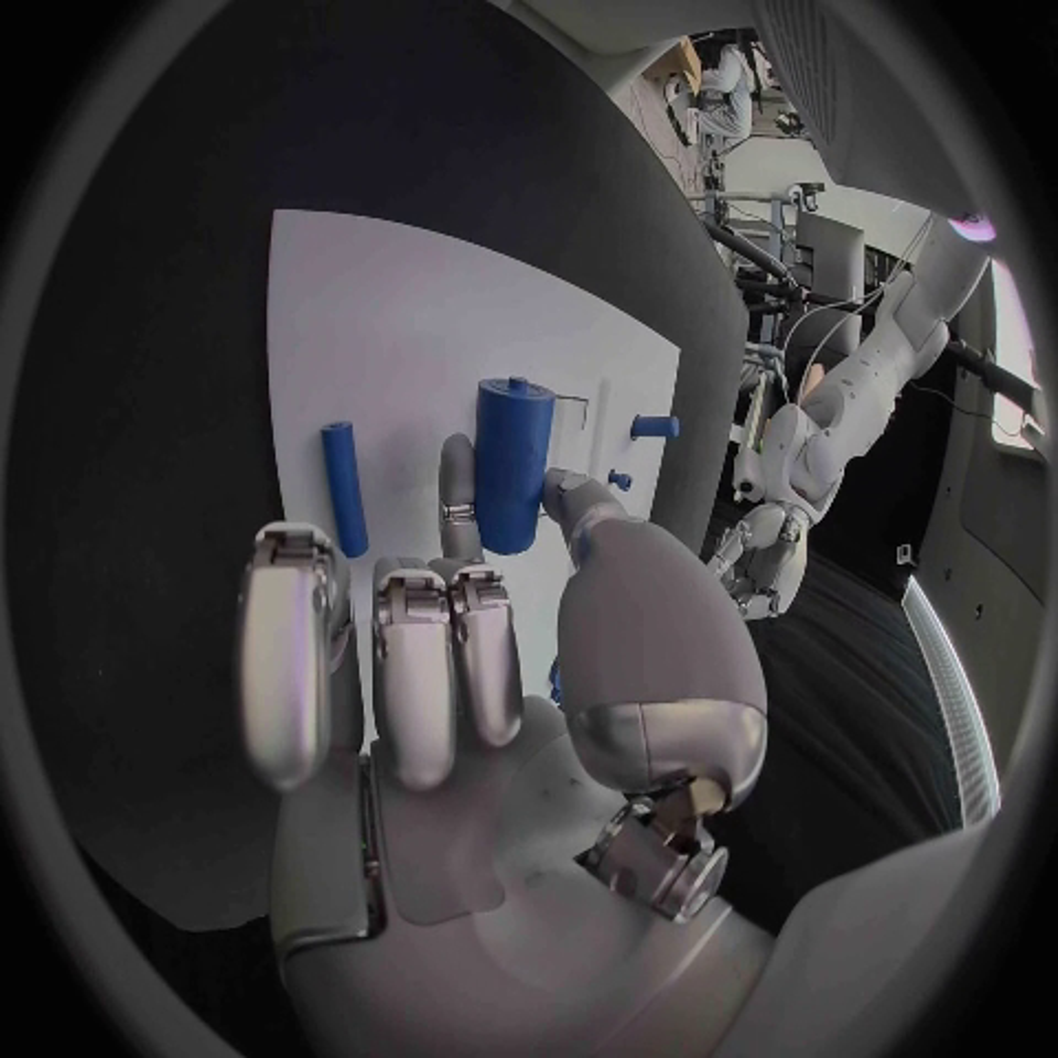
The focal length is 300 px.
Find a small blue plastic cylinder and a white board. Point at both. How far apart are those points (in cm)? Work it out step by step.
Small blue plastic cylinder: pixel (340, 450), depth ≈ 11.0 cm
White board: pixel (386, 329), depth ≈ 11.9 cm
Gap in the image plane ≈ 5.0 cm
Depth gap = 11.9 - 11.0 = 0.9 cm
Distance = √(gap in the image plane² + depth gap²) = √(5.0² + 0.9²) = 5.1 cm
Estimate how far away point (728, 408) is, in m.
0.532
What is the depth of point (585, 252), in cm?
17.9
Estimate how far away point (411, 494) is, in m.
0.154
